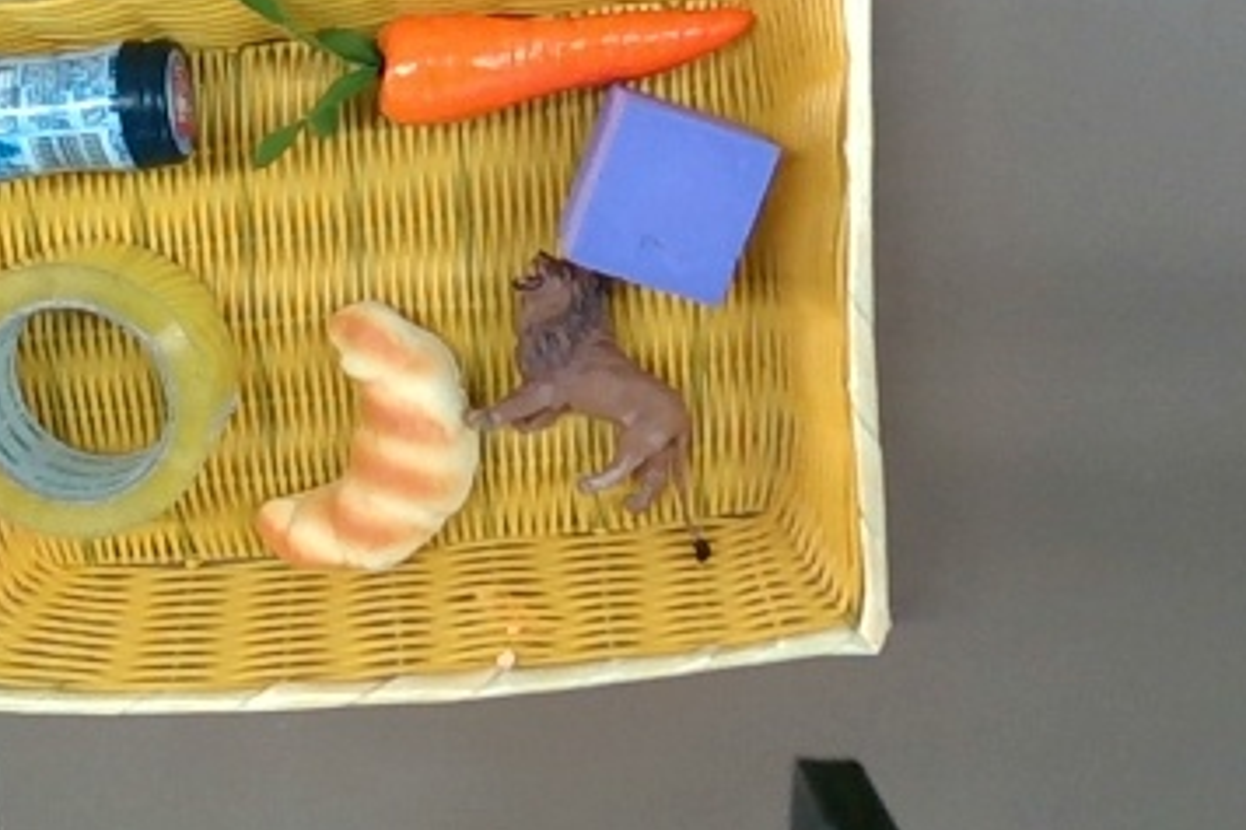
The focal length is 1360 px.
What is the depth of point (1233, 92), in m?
0.52
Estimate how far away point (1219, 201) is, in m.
0.53
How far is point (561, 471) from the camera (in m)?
0.57
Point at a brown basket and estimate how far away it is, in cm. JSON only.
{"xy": [544, 590], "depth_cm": 56.1}
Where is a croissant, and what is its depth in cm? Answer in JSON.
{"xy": [411, 464], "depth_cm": 54.4}
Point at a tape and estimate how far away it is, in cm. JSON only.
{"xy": [8, 457], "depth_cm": 54.0}
